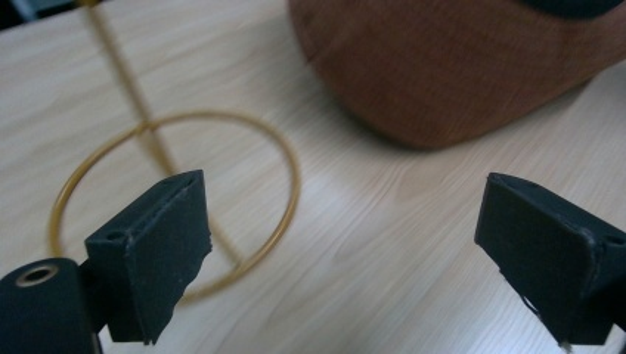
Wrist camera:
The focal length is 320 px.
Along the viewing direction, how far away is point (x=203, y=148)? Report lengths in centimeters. 24.7 cm
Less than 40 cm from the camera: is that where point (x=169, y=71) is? Yes
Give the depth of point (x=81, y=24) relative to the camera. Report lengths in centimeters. 39.3 cm
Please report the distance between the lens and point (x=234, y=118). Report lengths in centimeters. 26.9 cm
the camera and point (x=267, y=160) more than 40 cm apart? No
